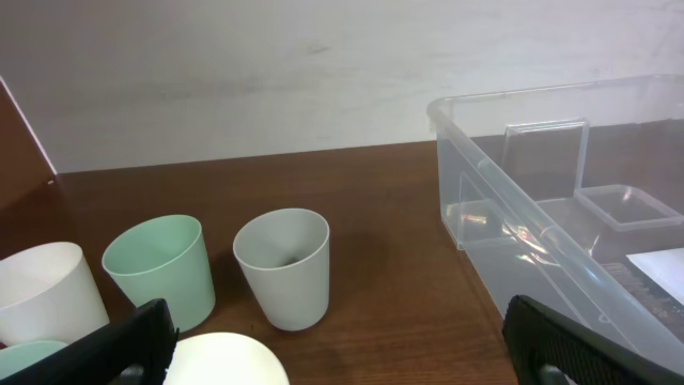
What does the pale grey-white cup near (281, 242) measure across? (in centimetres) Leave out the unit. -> 6.6
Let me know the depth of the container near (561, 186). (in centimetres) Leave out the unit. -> 41.5
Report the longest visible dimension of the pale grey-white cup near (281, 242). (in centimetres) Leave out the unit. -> 10.1
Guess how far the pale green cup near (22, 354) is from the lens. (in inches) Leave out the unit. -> 9.8
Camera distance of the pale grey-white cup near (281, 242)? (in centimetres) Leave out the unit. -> 31.9
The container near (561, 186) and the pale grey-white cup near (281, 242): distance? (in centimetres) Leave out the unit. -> 33.8
